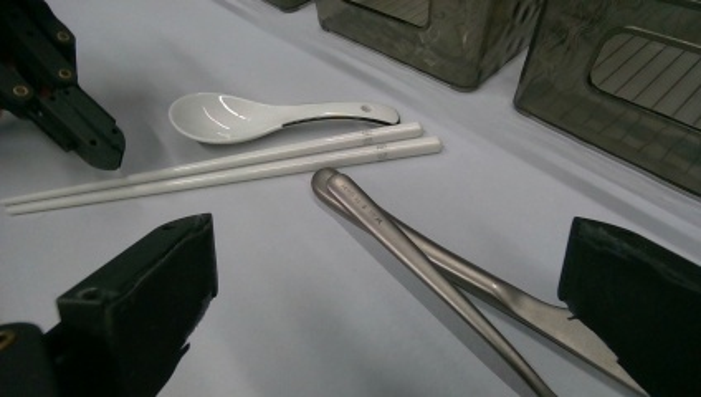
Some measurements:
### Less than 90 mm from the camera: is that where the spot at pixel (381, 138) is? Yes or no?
no

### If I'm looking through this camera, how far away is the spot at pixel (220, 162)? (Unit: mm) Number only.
210

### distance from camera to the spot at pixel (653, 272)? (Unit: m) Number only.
0.062

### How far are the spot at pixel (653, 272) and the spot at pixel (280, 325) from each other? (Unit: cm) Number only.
12.6

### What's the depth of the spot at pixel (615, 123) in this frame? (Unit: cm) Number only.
17.3

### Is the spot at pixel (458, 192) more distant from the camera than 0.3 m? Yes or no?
no

